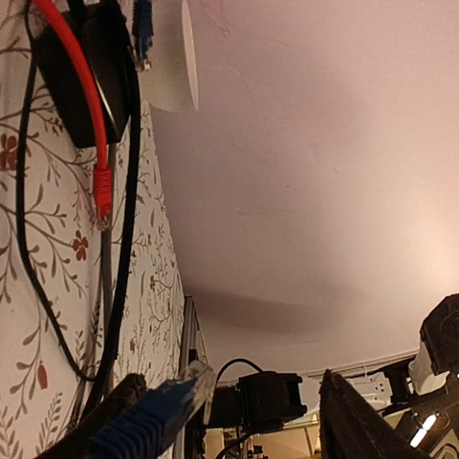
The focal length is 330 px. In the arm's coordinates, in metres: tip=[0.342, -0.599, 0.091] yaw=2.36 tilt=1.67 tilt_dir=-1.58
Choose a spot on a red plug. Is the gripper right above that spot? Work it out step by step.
Red plug: pixel (103, 177)
Going straight down, the gripper lands at: (14, 396)
Offset right in the image ≈ -0.110 m (measured parallel to the ground, though from here the point appears right of the landing spot)
Offset up in the image ≈ 0.049 m
Image right, in the arm's axes = (cos(yaw), sin(yaw)) = (cos(2.36), sin(2.36)) = (-0.710, 0.704)
Image up, in the arm's axes = (-sin(yaw), cos(yaw)) = (-0.704, -0.710)
Move = offset right × image right + offset up × image up = -0.110 × (-0.710, 0.704) + 0.049 × (-0.704, -0.710) = (0.044, -0.112) m
Goal = tip + move = (0.342, -0.599) + (0.044, -0.112) = (0.386, -0.711) m
Distance to move = √(0.044² + (-0.112)²) = 0.120 m
Lined up (within 0.02 m)? 0.120 ≥ 0.02, so no
